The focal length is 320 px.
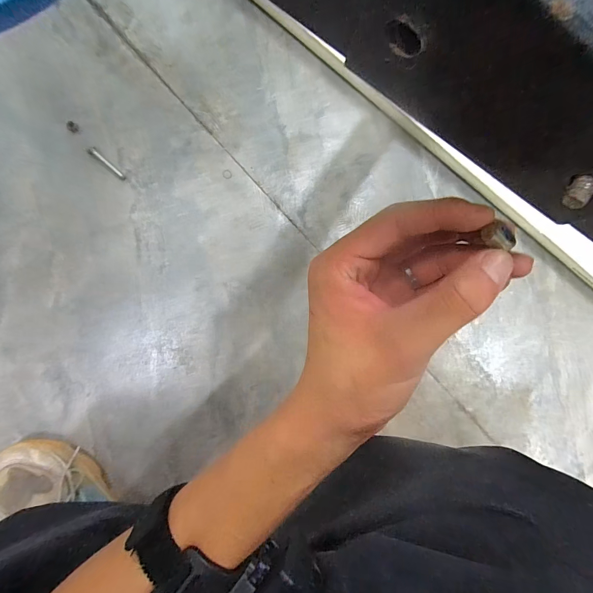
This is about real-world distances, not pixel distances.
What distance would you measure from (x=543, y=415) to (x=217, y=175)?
69.4 centimetres

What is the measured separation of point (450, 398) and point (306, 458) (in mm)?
481

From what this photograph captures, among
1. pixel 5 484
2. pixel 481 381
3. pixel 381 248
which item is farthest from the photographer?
pixel 481 381

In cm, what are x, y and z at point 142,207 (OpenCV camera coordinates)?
(-22.6, -13.1, 47.8)

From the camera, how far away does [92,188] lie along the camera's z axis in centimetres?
46.6

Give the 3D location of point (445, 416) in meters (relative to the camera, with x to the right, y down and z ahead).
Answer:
(0.253, 0.204, 0.550)

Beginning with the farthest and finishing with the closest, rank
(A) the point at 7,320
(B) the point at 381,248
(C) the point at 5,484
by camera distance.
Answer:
(A) the point at 7,320
(C) the point at 5,484
(B) the point at 381,248

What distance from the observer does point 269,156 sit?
0.512 meters

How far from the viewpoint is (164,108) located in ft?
1.603

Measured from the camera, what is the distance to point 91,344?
0.456 m

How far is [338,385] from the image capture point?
0.144 metres

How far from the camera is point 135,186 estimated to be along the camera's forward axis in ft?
1.558

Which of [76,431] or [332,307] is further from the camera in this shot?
[76,431]

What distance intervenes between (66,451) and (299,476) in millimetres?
421

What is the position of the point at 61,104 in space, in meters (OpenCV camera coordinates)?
(-0.334, -0.273, 0.461)

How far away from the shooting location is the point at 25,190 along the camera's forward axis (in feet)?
1.493

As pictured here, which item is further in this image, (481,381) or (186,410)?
(481,381)

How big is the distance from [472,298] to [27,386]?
0.557 metres

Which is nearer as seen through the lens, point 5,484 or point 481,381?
point 5,484

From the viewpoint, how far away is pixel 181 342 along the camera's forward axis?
1.570 feet

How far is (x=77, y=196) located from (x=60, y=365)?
0.239 m

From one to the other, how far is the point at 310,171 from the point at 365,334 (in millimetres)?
442

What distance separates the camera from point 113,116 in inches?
18.73
